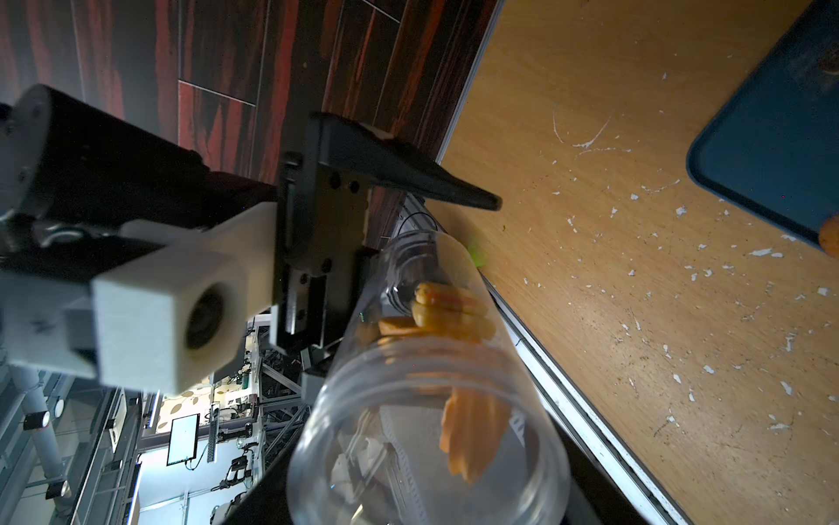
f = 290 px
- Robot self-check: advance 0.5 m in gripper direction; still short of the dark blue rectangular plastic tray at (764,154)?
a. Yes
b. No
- b
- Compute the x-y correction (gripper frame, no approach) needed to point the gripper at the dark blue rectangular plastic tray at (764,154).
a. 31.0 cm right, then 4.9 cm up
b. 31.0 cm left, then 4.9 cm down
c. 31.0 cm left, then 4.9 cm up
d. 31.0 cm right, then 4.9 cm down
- a
